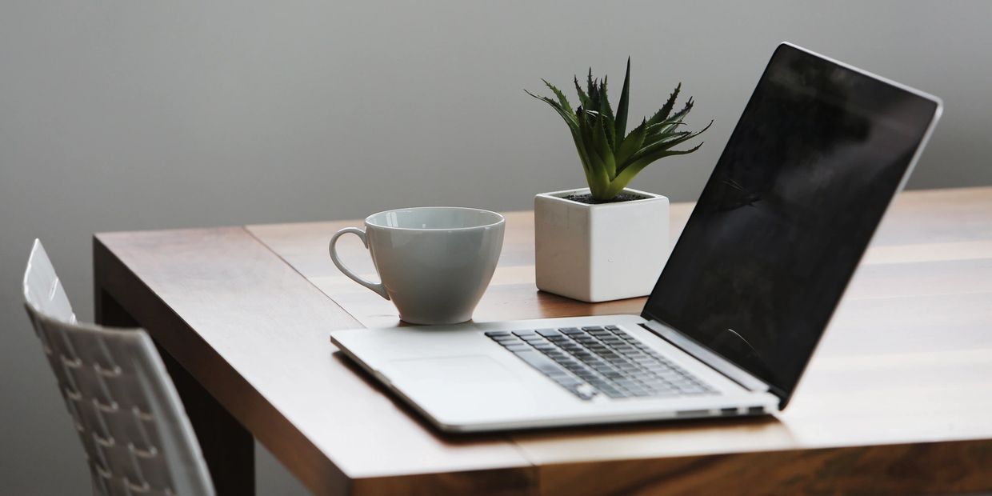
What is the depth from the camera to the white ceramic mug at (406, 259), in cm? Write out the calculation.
Edge pixels: (328, 254), (501, 254)
Physical size parallel to the image plane ≈ 15.3 cm
Size in pixels = 501 - 328 = 173 px
Focal length ≈ 2380 px
Depth = focal length · physical size / size in pixels = 2380 · 15.3 / 173 = 210.5 cm
